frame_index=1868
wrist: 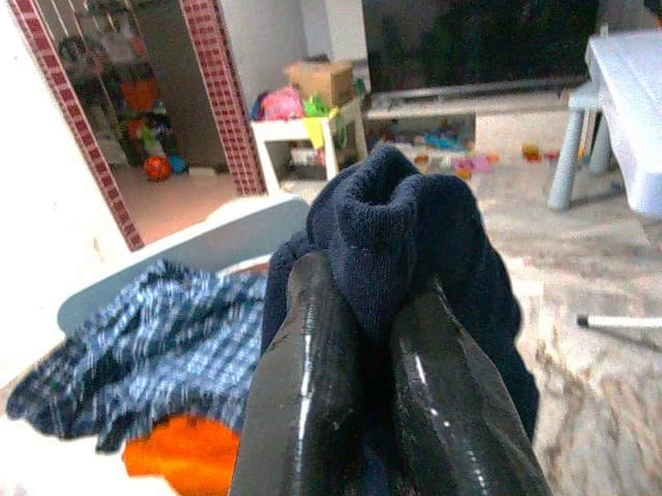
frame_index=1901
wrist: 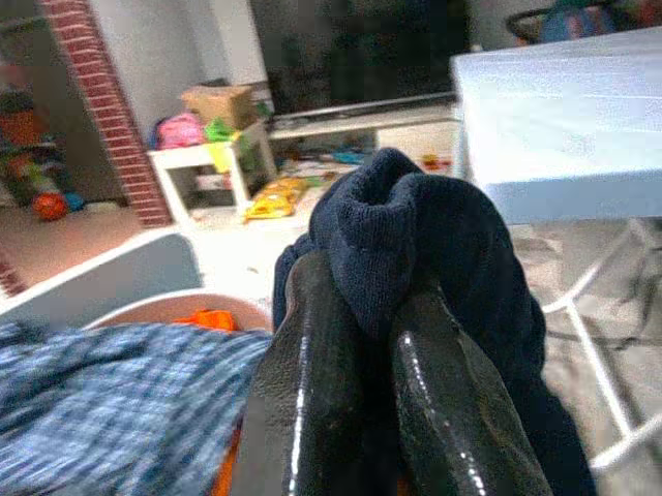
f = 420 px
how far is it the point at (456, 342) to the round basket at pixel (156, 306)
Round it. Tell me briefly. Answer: Straight line: 51cm.
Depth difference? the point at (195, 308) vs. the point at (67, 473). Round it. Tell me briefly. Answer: 24cm.
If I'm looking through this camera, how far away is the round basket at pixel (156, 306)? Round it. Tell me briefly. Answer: About 52cm from the camera.
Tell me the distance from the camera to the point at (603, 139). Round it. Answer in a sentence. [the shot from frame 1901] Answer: That's 38cm.
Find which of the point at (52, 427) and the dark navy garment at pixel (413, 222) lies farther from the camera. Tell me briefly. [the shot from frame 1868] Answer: The point at (52, 427), I'd say.
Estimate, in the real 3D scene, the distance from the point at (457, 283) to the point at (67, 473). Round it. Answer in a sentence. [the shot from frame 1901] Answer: They're about 32cm apart.
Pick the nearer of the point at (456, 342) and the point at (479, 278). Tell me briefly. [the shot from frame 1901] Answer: the point at (456, 342)
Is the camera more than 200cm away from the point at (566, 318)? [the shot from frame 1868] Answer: No.
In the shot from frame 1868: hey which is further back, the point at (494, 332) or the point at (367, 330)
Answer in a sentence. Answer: The point at (494, 332) is more distant.
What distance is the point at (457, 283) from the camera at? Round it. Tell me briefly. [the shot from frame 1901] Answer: 10cm or so.
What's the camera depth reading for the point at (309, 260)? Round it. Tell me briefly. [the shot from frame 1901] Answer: Roughly 8cm from the viewpoint.
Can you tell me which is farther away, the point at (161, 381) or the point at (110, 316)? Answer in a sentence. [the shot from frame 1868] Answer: I'd go with the point at (110, 316).
